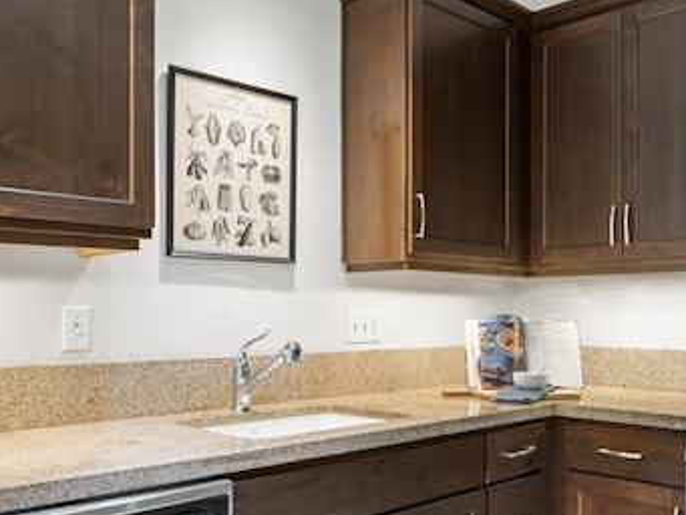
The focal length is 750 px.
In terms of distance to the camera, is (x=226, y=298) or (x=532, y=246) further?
(x=532, y=246)

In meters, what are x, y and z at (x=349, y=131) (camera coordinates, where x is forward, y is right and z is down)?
(2.72, 0.03, -0.44)

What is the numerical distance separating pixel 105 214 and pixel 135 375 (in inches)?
21.8

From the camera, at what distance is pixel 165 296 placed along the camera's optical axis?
2.29m

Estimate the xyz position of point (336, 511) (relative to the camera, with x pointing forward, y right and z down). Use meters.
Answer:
(1.80, -0.01, 0.62)

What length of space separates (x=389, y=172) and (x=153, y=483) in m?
1.39

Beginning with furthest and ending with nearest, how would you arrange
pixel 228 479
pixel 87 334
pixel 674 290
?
pixel 674 290 > pixel 87 334 > pixel 228 479

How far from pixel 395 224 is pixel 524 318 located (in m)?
0.86

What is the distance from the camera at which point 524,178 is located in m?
2.93

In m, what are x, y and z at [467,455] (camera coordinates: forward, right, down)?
(2.11, 0.36, 0.58)

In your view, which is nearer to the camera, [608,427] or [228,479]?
[228,479]

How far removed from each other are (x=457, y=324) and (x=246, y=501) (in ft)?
5.18

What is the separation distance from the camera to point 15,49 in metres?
1.74

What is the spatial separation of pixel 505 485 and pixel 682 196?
45.1 inches

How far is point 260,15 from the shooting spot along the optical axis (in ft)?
8.35

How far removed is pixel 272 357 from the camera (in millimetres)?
2466

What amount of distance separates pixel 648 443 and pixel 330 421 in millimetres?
994

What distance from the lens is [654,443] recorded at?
6.94 ft

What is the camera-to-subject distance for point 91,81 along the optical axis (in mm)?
1836

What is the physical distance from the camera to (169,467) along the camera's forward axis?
1546mm

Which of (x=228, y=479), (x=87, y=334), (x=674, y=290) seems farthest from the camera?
(x=674, y=290)

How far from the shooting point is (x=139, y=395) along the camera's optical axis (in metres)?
2.19

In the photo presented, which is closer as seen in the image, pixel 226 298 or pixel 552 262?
pixel 226 298
